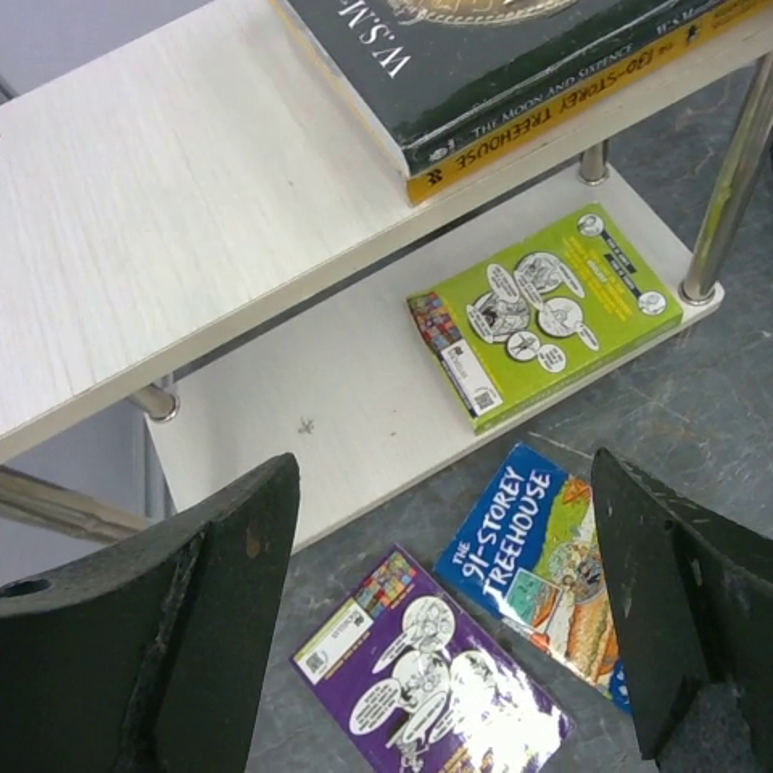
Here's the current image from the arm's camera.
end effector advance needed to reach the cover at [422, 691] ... 5.0 centimetres
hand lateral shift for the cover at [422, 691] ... left 2.1 centimetres
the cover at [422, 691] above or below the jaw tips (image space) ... below
